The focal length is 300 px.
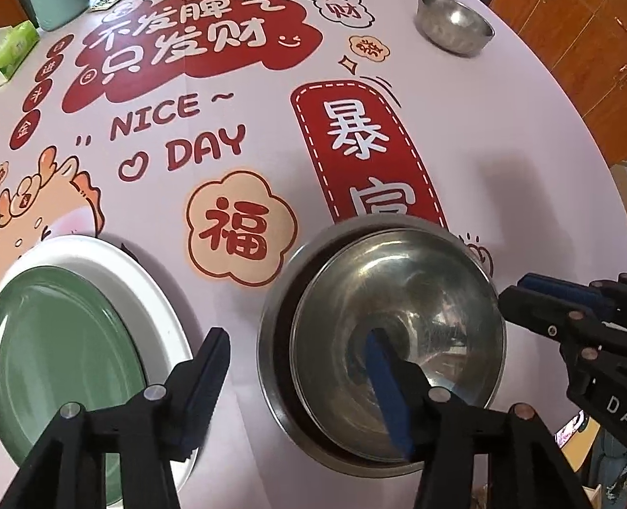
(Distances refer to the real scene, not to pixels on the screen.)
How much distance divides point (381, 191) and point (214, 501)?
274mm

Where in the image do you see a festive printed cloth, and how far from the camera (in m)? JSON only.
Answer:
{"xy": [196, 43], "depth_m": 0.275}

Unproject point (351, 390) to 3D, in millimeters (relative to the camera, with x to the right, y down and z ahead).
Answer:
(20, 66, 137)

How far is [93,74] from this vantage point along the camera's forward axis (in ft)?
0.83

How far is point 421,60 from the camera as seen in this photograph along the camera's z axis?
0.30 m

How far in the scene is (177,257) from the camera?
0.670 ft

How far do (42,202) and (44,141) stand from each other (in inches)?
3.46

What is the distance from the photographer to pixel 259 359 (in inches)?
5.70

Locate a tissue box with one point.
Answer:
(2,56)

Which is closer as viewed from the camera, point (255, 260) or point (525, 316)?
point (525, 316)

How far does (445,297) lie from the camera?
0.16 meters

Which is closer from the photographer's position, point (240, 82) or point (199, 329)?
point (199, 329)

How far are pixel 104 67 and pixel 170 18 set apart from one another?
4.74 inches

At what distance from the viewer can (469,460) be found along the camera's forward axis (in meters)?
0.05

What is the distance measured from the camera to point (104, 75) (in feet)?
0.83

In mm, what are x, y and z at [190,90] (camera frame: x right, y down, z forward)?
(-119, -164, 251)

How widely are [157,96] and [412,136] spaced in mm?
253

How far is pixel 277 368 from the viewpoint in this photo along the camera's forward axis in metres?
0.14

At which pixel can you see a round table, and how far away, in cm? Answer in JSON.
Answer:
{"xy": [516, 132], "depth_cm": 28.9}

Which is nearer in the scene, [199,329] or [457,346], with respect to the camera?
[457,346]
